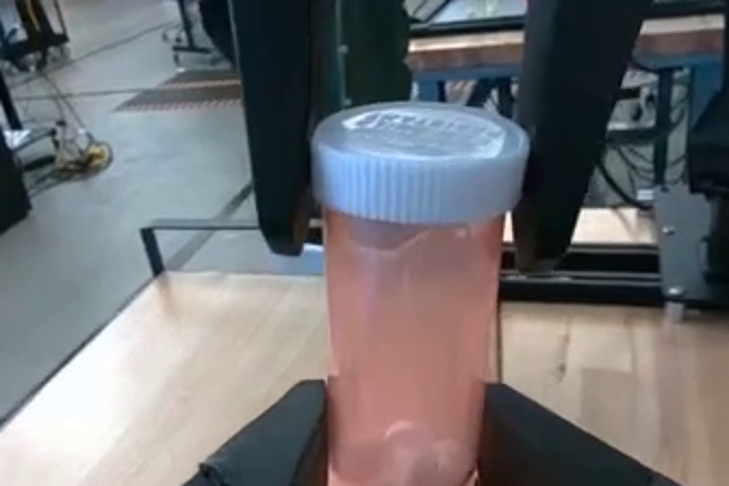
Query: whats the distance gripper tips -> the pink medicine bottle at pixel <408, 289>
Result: about 0.030 metres
